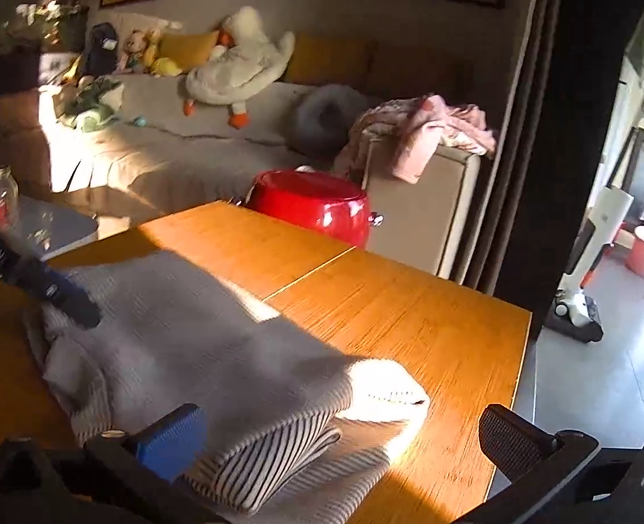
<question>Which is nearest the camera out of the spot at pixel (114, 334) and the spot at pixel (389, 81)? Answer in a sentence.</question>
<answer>The spot at pixel (114, 334) is nearer.</answer>
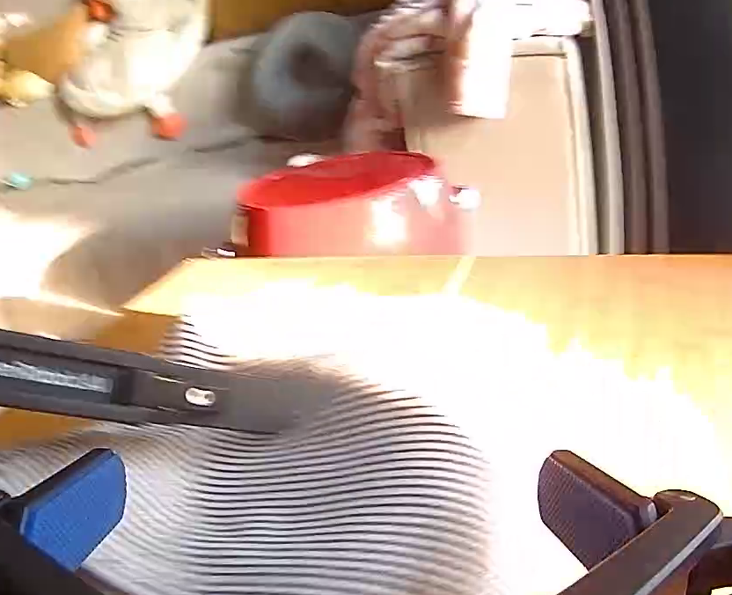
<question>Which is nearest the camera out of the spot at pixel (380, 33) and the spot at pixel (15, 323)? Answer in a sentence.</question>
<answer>The spot at pixel (380, 33) is nearer.</answer>
